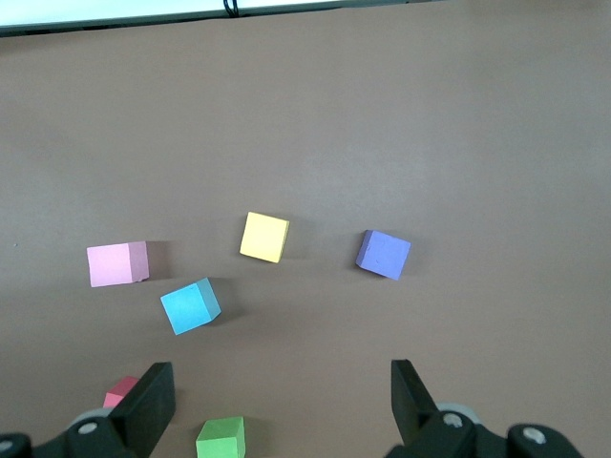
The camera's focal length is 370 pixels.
<question>If you covered the half of the photo that doesn't show the blue block at pixel 192,305, which half would stay visible, left or right?</question>
<answer>left</answer>
<question>Would the blue block at pixel 192,305 be in the half of this photo touching the neighbouring image if the neighbour went on the left?</question>
<answer>yes</answer>
